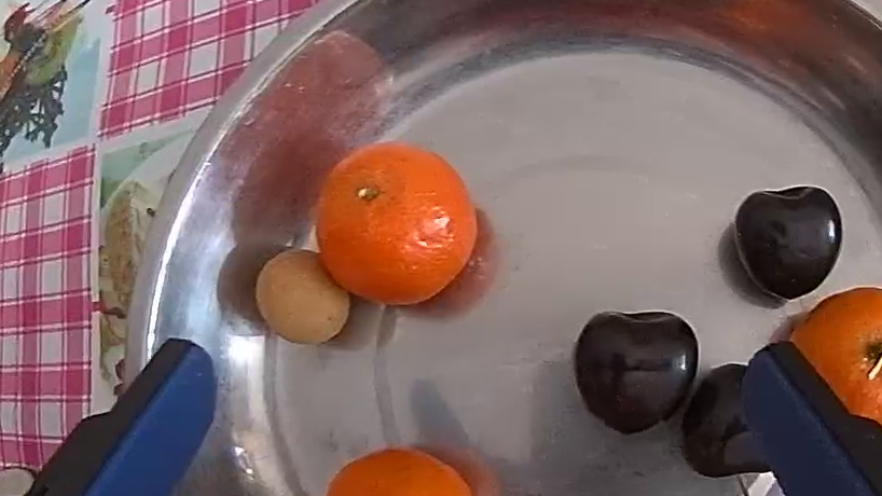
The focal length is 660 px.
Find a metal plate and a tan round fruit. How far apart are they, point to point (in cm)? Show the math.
Metal plate: at (614, 71), depth ≈ 18.6 cm
Tan round fruit: at (302, 305), depth ≈ 16.1 cm
Offset across the image ≈ 10.4 cm
Depth offset = 18.6 - 16.1 = 2.5 cm
Distance = sqrt(offset across the image^2 + depth offset^2) = sqrt(10.4^2 + 2.5^2) = 10.7 cm
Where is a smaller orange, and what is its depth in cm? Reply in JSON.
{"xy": [866, 339], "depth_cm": 12.3}
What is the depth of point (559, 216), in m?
0.178
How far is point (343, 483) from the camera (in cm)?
13.9
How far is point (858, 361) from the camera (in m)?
0.122
